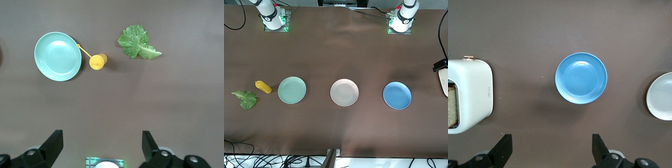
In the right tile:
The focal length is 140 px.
Robot, how far forward along the gripper's axis is the toaster near (474, 94) from your fingertips, in centimeters? No need to be exact.
Answer:
26
How far must you still advance to be level with the brown bread slice near (451, 107), in centimeters? No need to be exact.
Answer:
22
Operator question: how far should I jog the arm left/right and up/down to center on the toaster near (474, 94), in centimeters? No need to be exact.
Answer:
left: 26, then up: 1
Left or right: where is the brown bread slice near (451, 107) relative to the jaws?
Answer:
left
